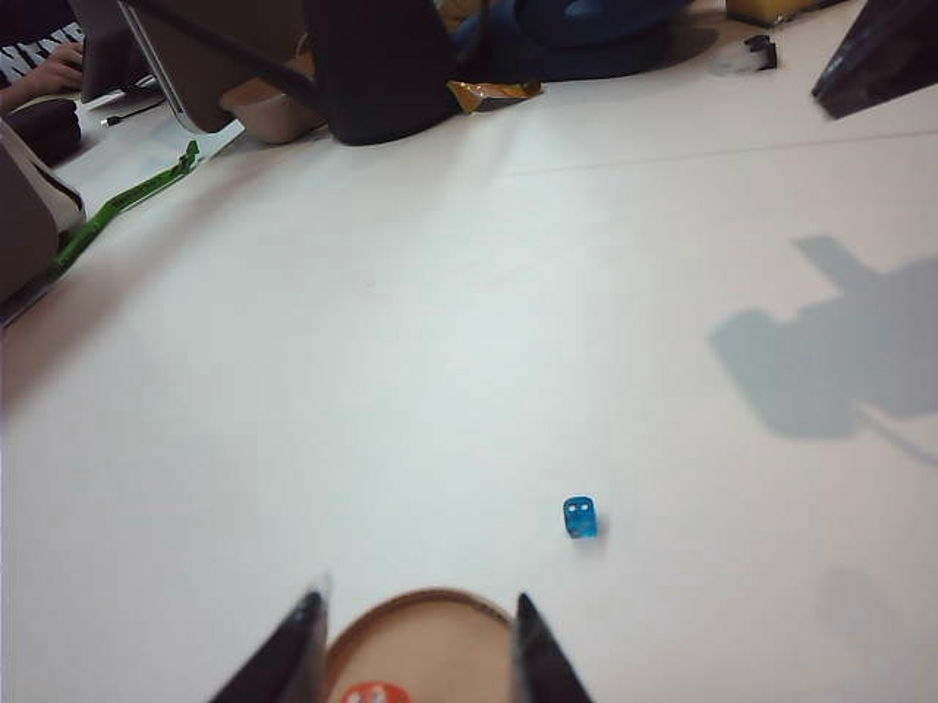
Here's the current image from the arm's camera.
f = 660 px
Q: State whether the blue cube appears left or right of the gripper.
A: In this image, the blue cube sits on the gripper's right.
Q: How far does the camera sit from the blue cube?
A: The camera is separated from the blue cube by 10 inches.
